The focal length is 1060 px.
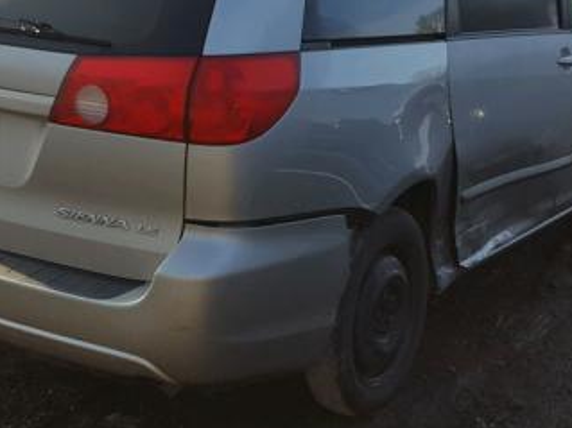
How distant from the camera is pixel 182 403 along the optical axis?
367 cm

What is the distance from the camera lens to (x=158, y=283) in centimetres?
279

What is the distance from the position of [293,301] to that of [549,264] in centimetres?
275

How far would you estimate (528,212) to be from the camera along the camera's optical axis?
4583mm

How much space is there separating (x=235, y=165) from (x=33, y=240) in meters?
0.64

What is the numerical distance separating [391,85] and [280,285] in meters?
0.79

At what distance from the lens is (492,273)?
5.23 metres

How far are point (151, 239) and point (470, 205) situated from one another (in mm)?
1573

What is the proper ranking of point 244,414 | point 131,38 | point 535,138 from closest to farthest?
point 131,38 → point 244,414 → point 535,138

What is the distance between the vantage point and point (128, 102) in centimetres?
275

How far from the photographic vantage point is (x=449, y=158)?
3.72 metres

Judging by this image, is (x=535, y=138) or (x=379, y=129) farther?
(x=535, y=138)

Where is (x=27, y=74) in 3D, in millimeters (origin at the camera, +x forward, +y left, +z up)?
(2834, 703, 380)

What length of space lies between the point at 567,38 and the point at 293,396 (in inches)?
82.4

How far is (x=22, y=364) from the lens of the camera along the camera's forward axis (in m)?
3.85

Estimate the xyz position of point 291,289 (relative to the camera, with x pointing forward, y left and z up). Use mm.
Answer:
(2971, -14, -208)

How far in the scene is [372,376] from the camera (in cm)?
363

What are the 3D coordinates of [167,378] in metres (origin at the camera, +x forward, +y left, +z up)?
(2.91, 0.32, -0.45)

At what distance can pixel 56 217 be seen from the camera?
9.54 ft

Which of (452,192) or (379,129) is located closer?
(379,129)

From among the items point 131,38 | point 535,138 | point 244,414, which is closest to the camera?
point 131,38

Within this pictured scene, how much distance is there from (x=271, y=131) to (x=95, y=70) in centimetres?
50

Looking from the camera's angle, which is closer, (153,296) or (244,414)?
(153,296)
